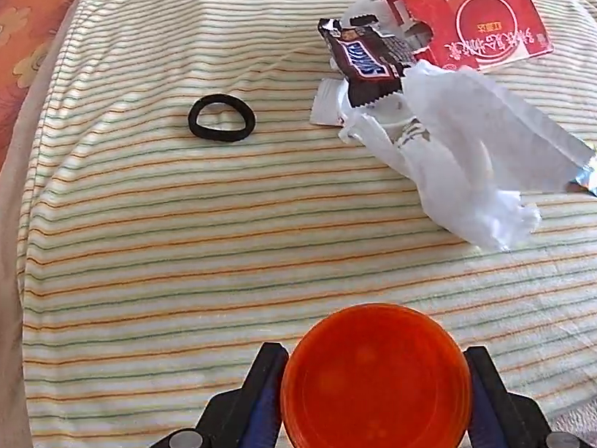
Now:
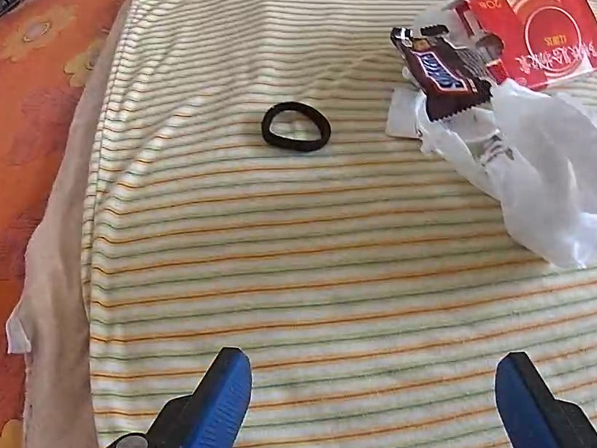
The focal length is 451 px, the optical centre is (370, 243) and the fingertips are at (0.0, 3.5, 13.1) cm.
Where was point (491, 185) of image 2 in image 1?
[407, 168]
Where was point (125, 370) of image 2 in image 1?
[55, 356]
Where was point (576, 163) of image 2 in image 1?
[486, 140]
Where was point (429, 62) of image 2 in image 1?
[355, 51]
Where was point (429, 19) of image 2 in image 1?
[359, 9]
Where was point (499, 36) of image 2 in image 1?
[429, 24]
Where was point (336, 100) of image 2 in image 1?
[264, 91]
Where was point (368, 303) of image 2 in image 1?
[287, 287]
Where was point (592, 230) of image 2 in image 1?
[512, 210]
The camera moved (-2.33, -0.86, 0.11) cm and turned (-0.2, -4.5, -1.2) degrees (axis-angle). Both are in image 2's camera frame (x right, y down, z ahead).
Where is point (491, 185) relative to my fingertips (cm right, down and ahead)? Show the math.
Match in image 1: (407, 168)
Lens distortion: too large to triangulate
Estimated depth ≈ 21.5 cm
Right of the camera ≈ 6.0 cm
Down from the camera ≈ -2.8 cm
Offset = (right, down, depth) - fingertips = (6.0, -2.8, 21.5) - (0.0, 3.5, 13.1) = (6.0, -6.3, 8.4) cm
Between the fingers? no
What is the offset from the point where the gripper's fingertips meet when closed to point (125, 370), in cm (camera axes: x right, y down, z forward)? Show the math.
Match in image 1: (55, 356)
Lens distortion: too large to triangulate
Estimated depth ≈ 18.3 cm
Right of the camera ≈ -11.5 cm
Down from the camera ≈ 6.0 cm
Offset = (right, down, depth) - fingertips = (-11.5, 6.0, 18.3) - (0.0, 3.5, 13.1) = (-11.5, 2.5, 5.2) cm
Between the fingers? no
